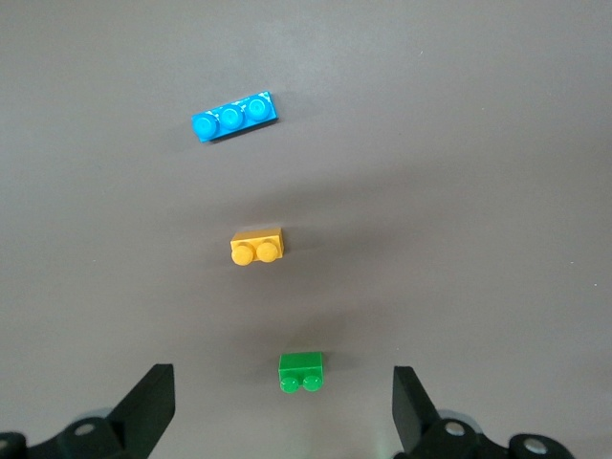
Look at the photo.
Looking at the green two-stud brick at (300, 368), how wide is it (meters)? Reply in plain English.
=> Width-wise, the green two-stud brick at (300, 368) comes in at 0.063 meters.
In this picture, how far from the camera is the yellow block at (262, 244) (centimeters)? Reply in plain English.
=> From the lens, the yellow block at (262, 244) is about 46.2 centimeters away.
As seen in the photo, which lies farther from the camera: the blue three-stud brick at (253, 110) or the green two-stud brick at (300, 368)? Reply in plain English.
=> Comparing the blue three-stud brick at (253, 110) with the green two-stud brick at (300, 368), the object at greater depth is the green two-stud brick.
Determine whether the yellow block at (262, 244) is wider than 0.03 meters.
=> yes
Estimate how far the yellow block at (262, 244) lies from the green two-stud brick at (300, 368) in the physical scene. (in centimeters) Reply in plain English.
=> The 3D distance between the green two-stud brick at (300, 368) and the yellow block at (262, 244) comes to 19.9 centimeters.
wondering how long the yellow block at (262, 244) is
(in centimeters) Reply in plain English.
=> End to end, the yellow block at (262, 244) spans about 6.3 centimeters.
